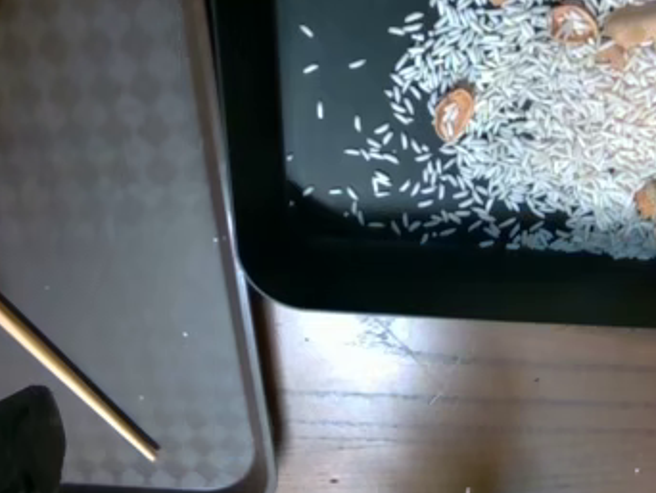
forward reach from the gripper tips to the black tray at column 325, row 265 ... 0.153 metres
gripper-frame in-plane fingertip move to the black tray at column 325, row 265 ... left 0.016 metres, down 0.054 metres
